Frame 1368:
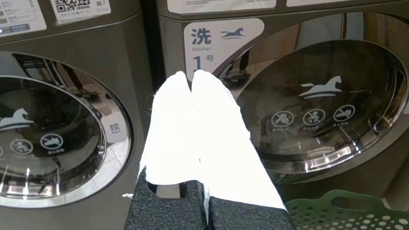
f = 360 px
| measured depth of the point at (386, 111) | 94.4cm |
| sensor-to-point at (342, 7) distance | 67.6cm |
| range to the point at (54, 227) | 111.8cm |
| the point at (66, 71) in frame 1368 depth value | 70.9cm |
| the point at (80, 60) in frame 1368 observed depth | 69.4cm |
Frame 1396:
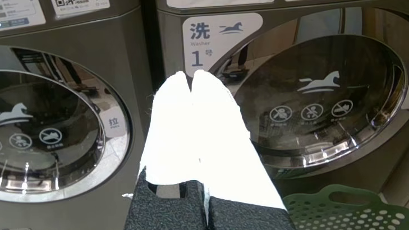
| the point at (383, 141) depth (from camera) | 102.2cm |
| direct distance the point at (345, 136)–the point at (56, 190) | 79.4cm |
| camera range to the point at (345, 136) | 101.1cm |
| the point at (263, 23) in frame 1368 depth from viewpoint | 67.7cm |
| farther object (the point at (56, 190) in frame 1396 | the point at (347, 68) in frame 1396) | the point at (56, 190) in frame 1396 |
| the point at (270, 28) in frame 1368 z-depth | 68.6cm |
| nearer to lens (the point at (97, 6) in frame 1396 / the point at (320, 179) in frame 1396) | the point at (97, 6) in frame 1396 |
